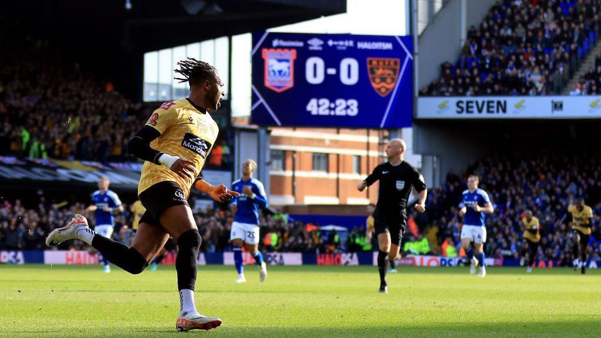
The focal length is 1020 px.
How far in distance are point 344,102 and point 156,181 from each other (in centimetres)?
3413

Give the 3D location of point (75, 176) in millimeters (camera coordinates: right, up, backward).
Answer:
(-9062, -319, -41031)

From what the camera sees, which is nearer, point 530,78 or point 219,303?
point 219,303

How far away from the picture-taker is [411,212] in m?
44.0

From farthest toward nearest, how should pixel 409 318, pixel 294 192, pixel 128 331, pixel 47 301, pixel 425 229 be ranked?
pixel 294 192
pixel 425 229
pixel 47 301
pixel 409 318
pixel 128 331

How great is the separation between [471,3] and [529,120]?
760 centimetres

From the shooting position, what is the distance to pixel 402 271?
96.3 feet

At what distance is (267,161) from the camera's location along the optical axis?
46438 millimetres

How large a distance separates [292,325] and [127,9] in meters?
40.9

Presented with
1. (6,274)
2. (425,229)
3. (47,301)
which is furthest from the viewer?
(425,229)

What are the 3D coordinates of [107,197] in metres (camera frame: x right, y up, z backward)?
(-4.68, -0.69, -24.67)

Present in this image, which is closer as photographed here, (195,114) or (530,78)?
(195,114)

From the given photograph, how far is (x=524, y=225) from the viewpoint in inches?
1219

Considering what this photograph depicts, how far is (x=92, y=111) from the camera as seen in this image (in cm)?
4434

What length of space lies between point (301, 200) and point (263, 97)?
3446 cm

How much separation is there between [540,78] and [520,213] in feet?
21.2

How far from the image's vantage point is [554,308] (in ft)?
41.5

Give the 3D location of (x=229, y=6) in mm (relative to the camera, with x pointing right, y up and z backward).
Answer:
(-3267, 7434, -46688)

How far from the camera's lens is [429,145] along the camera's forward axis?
46625 millimetres

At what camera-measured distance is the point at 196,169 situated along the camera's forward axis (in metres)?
8.92

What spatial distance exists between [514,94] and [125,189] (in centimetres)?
1697

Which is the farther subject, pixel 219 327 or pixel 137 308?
pixel 137 308

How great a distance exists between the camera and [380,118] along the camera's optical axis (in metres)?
42.7
